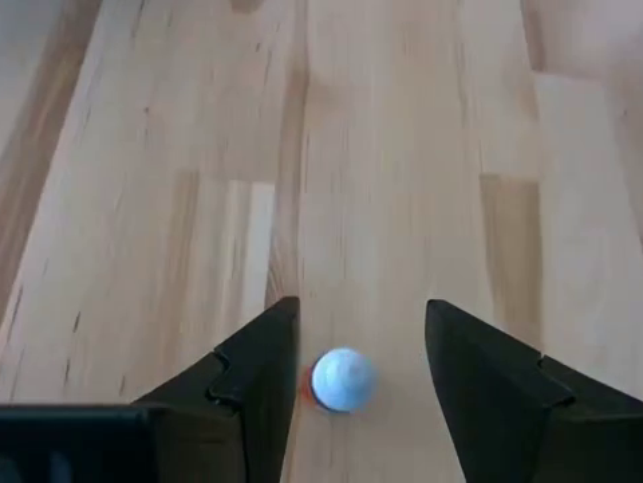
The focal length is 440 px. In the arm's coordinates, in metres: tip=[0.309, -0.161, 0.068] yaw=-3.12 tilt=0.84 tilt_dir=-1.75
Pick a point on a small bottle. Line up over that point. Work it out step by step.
Small bottle: at (342, 377)
Going straight down, the gripper lands at: (348, 342)
Offset right in the picture ≈ -0.003 m
Offset up in the picture ≈ -0.011 m
Picture right, in the arm's axes = (cos(yaw), sin(yaw)) = (cos(-3.12), sin(-3.12)) = (-1.000, -0.022)
Picture up, in the arm's axes = (-sin(yaw), cos(yaw)) = (0.022, -1.000)
Move = offset right × picture right + offset up × picture up = -0.003 × (-1.000, -0.022) + (-0.011) × (0.022, -1.000) = (0.003, 0.011) m
Goal = tip + move = (0.309, -0.161) + (0.003, 0.011) = (0.312, -0.150) m
Distance to move = √(0.003² + 0.011²) = 0.011 m
Lined up before the move (within 0.02 m)? 0.011 < 0.02, so yes
